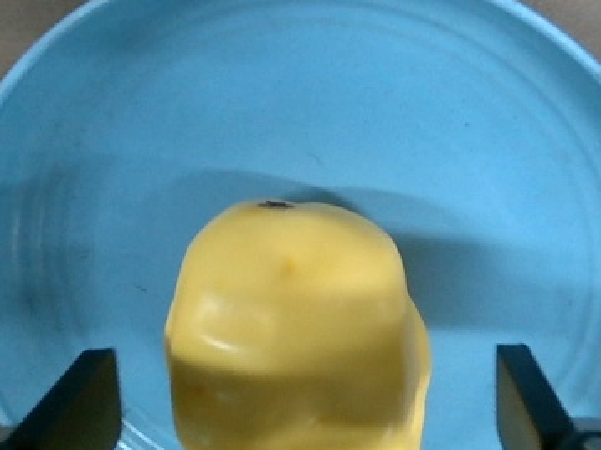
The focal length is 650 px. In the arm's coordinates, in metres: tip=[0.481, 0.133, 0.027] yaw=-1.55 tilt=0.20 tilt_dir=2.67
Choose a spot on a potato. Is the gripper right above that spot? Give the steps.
Potato: at (300, 370)
Going straight down, the gripper lands at: (309, 372)
Error right in the picture ≈ 0.000 m
Error up in the picture ≈ 0.011 m
Picture right, in the arm's axes = (cos(yaw), sin(yaw)) = (cos(-1.55), sin(-1.55)) = (0.021, -1.000)
Picture up, in the arm's axes = (-sin(yaw), cos(yaw)) = (1.000, 0.021)
Move = error right × picture right + error up × picture up = 0.000 × (0.021, -1.000) + 0.011 × (1.000, 0.021) = (0.011, 0.000) m
Target = tip + move = (0.481, 0.133) + (0.011, 0.000) = (0.492, 0.133) m
Length of the move = √(0.011² + 0.000²) = 0.011 m
Lined up (within 0.02 m)? 0.011 < 0.02, so yes
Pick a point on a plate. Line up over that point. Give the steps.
Plate: at (482, 116)
Going straight down, the gripper lands at: (309, 372)
Error right in the picture ≈ 0.043 m
Error up in the picture ≈ 0.060 m
Picture right, in the arm's axes = (cos(yaw), sin(yaw)) = (cos(-1.55), sin(-1.55)) = (0.021, -1.000)
Picture up, in the arm's axes = (-sin(yaw), cos(yaw)) = (1.000, 0.021)
Move = error right × picture right + error up × picture up = 0.043 × (0.021, -1.000) + 0.060 × (1.000, 0.021) = (0.061, -0.042) m
Target = tip + move = (0.481, 0.133) + (0.061, -0.042) = (0.542, 0.091) m
Length of the move = √(0.061² + (-0.042)²) = 0.074 m
Already lined up (within 0.02 m)? 0.074 ≥ 0.02, so no
